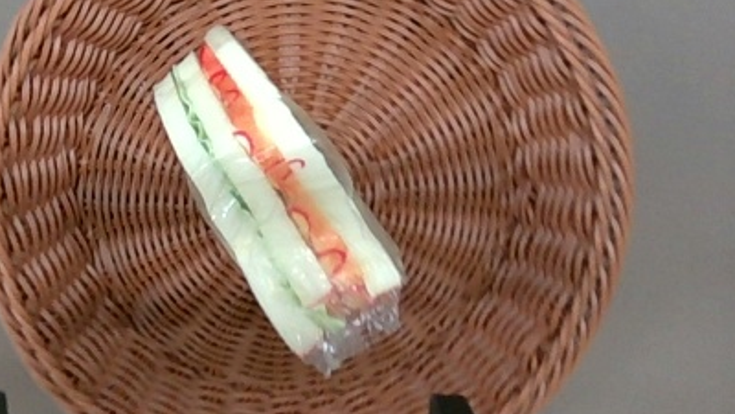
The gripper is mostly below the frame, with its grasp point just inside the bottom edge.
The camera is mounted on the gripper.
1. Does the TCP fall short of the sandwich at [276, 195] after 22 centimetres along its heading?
No.
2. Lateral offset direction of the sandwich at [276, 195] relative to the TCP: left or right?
right
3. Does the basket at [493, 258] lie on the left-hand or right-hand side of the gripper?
right
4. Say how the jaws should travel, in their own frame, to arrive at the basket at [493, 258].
Right 12.3 centimetres; down 2.2 centimetres; forward 19.7 centimetres.
